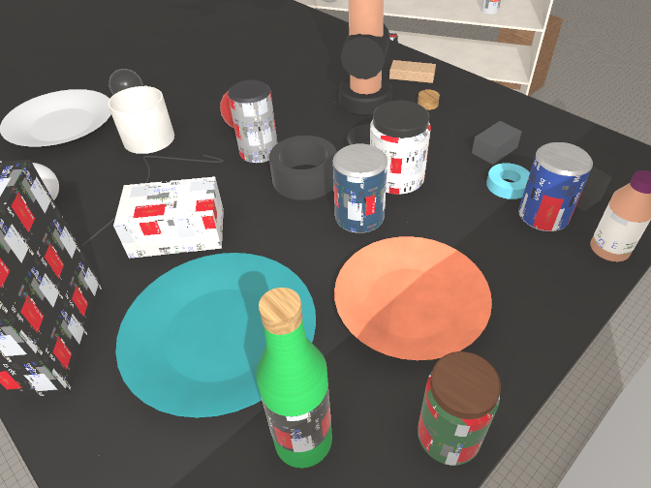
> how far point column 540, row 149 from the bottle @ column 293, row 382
It comes to 19.2 inches.
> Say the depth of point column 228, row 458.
Roughly 20.5 inches.
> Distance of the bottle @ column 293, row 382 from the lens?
The bottle @ column 293, row 382 sits about 15.8 inches away.
